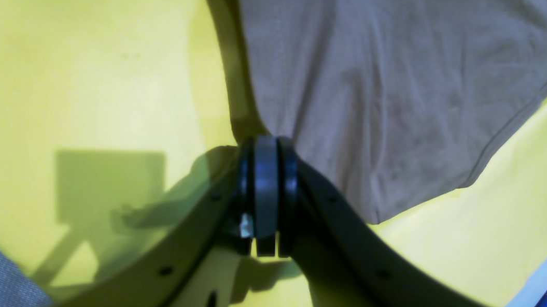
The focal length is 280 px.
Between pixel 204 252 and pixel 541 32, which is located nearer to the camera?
pixel 204 252

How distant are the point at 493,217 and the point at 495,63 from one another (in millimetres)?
143

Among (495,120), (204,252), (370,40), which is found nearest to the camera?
(204,252)

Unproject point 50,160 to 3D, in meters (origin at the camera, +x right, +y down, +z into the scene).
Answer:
(-0.083, 0.003, 0.105)

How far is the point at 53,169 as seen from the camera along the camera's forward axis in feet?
0.35

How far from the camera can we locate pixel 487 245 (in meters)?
0.27

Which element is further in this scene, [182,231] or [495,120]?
[495,120]

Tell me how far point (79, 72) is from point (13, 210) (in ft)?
0.19

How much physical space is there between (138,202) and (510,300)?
0.43 metres

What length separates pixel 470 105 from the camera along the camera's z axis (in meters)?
0.21

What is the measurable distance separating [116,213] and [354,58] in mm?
138

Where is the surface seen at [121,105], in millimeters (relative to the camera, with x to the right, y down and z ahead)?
(-60, -19, 112)

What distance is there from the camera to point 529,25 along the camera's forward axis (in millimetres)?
225

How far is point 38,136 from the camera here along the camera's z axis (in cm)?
10.2

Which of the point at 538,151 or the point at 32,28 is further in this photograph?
the point at 538,151

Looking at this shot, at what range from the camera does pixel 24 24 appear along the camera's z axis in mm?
95

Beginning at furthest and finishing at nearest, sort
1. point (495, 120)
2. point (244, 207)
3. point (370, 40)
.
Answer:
point (495, 120), point (370, 40), point (244, 207)

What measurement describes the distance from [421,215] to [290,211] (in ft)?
0.55

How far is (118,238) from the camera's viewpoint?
0.12 m

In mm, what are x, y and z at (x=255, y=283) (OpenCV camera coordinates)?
(-10, 73, 156)

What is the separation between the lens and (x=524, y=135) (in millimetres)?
259

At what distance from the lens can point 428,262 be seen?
23.1 cm

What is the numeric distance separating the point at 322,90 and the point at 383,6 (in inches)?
2.41
